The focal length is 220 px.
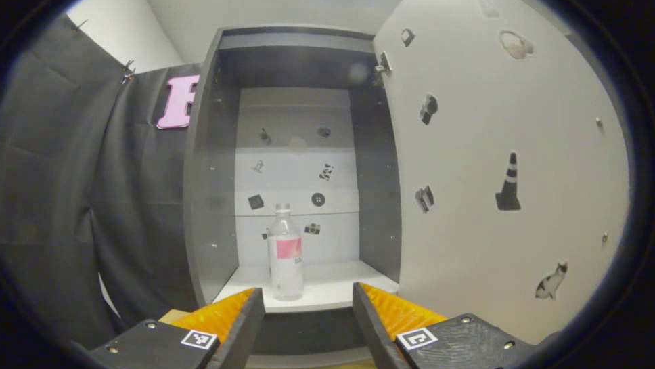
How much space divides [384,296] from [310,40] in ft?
1.817

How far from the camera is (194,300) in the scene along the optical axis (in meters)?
0.655

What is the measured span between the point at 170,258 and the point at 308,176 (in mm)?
678

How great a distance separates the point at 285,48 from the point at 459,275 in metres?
0.590

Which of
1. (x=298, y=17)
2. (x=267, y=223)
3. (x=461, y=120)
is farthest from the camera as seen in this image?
(x=298, y=17)

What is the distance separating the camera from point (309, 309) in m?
0.330

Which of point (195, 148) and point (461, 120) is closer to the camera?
point (461, 120)

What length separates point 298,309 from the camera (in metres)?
0.329

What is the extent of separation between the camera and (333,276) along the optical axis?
498mm

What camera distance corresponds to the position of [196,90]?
30.8cm

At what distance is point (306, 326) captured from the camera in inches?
19.72

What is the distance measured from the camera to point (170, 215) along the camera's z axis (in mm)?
683

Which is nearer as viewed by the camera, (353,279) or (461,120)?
(461,120)

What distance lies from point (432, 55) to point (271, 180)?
0.548 m

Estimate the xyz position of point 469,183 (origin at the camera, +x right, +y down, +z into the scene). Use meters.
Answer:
(0.167, 0.000, 0.214)

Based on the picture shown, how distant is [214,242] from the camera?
0.380 meters

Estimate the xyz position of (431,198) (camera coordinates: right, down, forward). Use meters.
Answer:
(0.151, 0.024, 0.288)

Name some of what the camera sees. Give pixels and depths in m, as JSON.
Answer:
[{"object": "dark grey cabinet", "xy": [210, 169], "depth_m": 0.388}]
